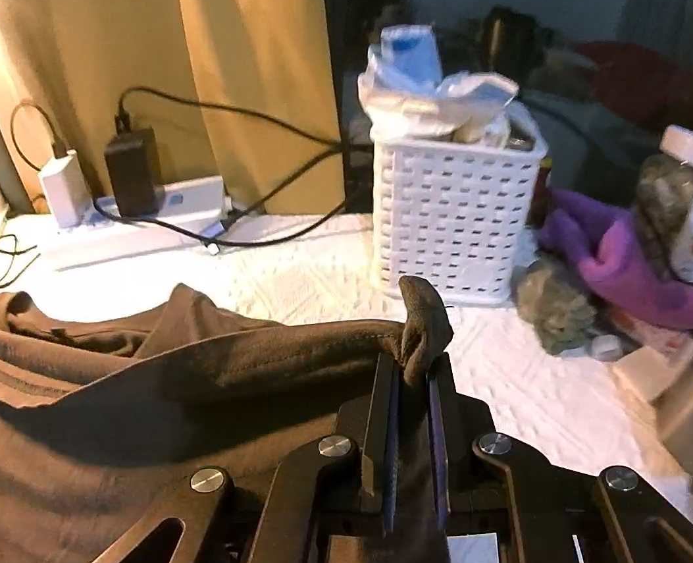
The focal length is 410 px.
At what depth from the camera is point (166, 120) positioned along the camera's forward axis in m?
0.311

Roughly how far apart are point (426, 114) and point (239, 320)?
165mm

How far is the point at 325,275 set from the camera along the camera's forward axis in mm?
300

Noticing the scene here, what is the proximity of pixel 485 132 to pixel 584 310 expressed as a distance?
122mm

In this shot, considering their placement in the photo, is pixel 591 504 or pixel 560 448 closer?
pixel 591 504

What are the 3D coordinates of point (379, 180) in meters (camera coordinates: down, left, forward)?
(-0.058, -0.018, 0.228)

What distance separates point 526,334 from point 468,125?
0.141m

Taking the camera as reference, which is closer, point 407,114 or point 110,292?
point 407,114

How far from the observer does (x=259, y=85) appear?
27.1 cm

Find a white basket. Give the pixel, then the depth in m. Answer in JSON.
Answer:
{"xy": [449, 208], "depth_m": 0.226}

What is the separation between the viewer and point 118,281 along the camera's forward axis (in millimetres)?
301

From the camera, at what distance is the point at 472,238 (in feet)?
0.779

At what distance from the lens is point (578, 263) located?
23.4 centimetres

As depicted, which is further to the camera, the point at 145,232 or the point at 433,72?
the point at 145,232

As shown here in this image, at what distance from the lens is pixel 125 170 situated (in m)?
0.290

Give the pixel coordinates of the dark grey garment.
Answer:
(54,438)

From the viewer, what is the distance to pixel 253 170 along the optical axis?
0.329 m

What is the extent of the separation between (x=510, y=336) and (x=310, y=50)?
0.235 m

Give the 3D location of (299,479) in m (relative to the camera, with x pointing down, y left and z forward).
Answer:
(0.037, 0.010, 0.069)
